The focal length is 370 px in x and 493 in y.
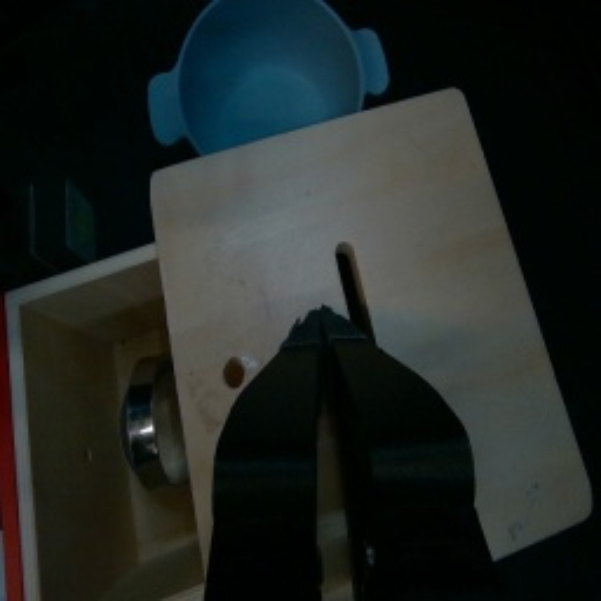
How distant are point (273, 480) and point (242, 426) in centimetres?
1.2

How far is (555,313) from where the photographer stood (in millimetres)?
303

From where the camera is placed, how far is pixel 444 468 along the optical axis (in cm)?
7.1

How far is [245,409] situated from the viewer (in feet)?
0.277

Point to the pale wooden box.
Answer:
(355, 212)

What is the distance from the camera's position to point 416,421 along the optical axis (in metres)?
0.077

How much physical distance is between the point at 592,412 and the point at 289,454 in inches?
12.82

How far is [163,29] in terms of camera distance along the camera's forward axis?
1.062 ft

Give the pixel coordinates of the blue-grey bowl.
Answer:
(264, 71)

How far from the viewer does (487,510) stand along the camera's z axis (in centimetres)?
13.7

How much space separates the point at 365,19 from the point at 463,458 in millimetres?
338

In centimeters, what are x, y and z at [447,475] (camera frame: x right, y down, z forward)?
(2.8, 2.5, 7.1)

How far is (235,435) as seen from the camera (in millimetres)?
76

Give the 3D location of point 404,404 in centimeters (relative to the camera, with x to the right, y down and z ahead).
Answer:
(2.4, 1.8, 8.3)

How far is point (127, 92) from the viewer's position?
1.024 feet
